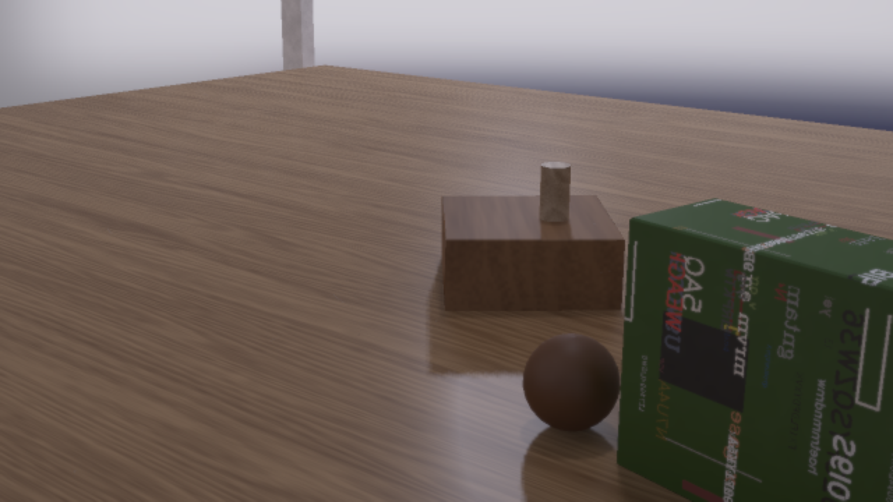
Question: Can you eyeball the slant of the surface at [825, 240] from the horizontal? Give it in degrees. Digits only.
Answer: 0

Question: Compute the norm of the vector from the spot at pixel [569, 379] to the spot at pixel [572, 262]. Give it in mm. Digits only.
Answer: 161

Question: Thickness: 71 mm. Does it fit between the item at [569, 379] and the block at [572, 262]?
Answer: Yes.

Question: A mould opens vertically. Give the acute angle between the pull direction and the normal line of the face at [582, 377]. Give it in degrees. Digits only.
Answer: 61

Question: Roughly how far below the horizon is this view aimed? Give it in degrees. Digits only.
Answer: 17

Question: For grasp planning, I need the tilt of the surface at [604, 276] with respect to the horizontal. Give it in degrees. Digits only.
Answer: 90

